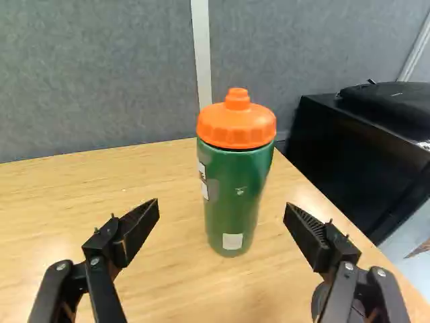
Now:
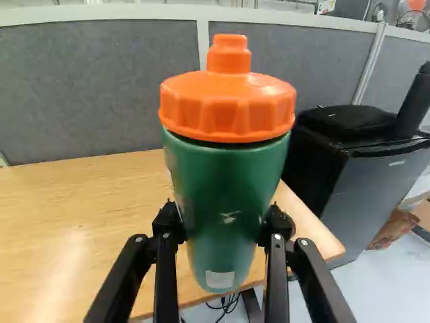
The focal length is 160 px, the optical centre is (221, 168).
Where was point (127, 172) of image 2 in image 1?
[72, 190]
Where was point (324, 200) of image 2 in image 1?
[389, 229]
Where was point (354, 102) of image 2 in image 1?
[401, 79]
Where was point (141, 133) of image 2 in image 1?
[103, 122]
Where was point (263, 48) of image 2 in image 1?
out of view
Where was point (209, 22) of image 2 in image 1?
out of view
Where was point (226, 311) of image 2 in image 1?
out of view
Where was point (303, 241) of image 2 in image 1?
moved
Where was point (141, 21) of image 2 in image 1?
out of view
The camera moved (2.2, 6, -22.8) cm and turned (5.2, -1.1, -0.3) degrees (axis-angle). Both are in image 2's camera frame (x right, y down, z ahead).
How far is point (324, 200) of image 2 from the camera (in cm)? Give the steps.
Same point in image 1: (389, 229)
Lens distortion: too large to triangulate
Estimated depth ≈ 56.0 cm
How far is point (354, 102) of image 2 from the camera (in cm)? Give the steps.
Same point in image 1: (401, 79)
Lens distortion: too large to triangulate
Estimated depth ≈ 88.7 cm
